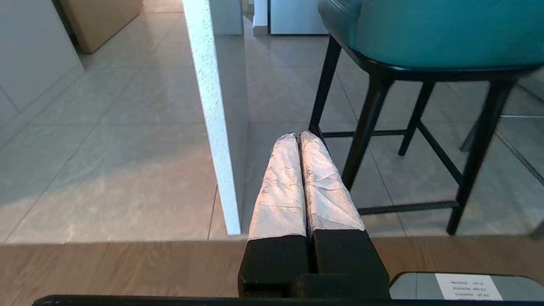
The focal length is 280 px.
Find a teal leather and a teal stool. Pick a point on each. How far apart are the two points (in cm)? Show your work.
Teal leather: at (412, 34), depth ≈ 42.8 cm
Teal stool: at (429, 41), depth ≈ 43.3 cm
Gap in the image plane ≈ 3.1 cm
Depth gap = 43.3 − 42.8 = 0.5 cm
Total distance = √(gap in the image plane² + depth gap²) = √(3.1² + 0.5²) = 3.1 cm
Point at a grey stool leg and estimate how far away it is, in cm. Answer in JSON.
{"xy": [380, 83], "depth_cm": 53.8}
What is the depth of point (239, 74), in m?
0.805
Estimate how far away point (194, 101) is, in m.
1.431
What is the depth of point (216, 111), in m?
0.552
